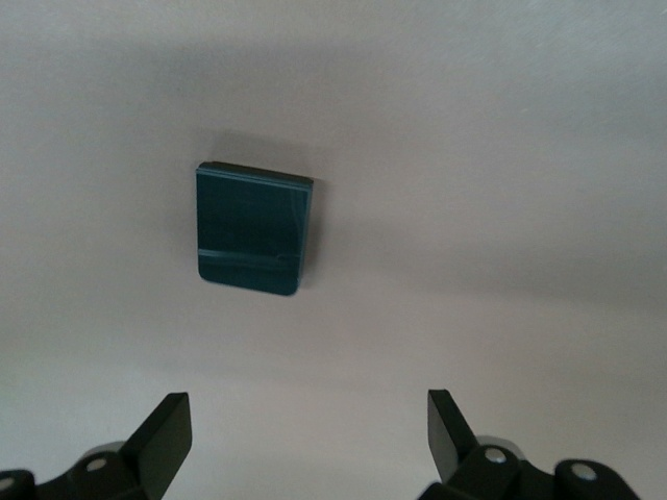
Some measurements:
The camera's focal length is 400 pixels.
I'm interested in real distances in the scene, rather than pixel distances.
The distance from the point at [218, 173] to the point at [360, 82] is 9.8 centimeters.
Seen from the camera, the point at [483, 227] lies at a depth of 25.6 centimeters.
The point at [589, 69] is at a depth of 20.9 centimeters.
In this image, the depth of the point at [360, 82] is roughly 22.5 centimeters.
